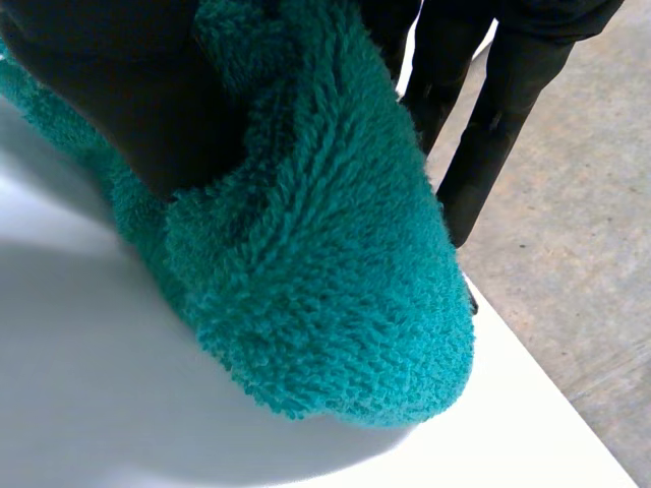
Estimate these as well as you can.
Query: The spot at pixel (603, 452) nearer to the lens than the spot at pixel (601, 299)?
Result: yep
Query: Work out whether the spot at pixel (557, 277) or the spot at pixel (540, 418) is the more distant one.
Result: Between the spot at pixel (540, 418) and the spot at pixel (557, 277), the one that lies farther from the camera is the spot at pixel (557, 277).
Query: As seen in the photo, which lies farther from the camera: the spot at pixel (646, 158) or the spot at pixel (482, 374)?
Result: Measured from the camera, the farther of the spot at pixel (646, 158) and the spot at pixel (482, 374) is the spot at pixel (646, 158).
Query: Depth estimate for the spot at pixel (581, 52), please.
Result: Looking through the camera, the spot at pixel (581, 52) is about 67.6 centimetres away.
